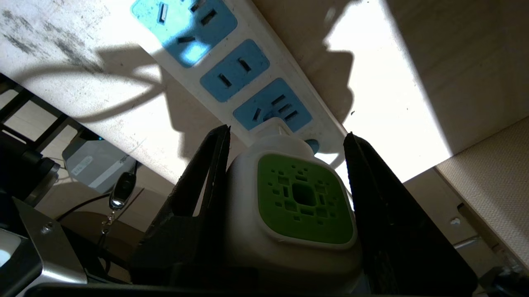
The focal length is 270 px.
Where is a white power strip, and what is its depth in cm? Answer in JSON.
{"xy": [324, 130], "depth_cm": 16.5}
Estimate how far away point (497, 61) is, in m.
0.180
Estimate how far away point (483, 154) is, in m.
0.216
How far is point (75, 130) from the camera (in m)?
0.844
